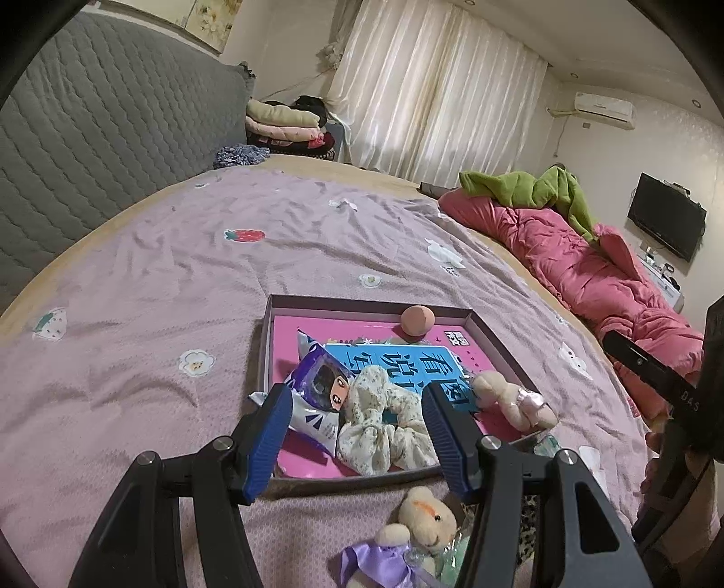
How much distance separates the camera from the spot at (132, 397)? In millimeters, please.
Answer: 184 millimeters.
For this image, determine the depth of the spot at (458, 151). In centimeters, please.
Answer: 243.5 centimeters.
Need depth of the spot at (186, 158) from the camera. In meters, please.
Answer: 0.733 meters.
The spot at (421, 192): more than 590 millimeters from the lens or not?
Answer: Yes.
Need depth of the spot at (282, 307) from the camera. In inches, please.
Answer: 13.1 inches.
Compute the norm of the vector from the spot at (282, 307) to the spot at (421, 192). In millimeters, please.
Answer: 1279 millimeters.
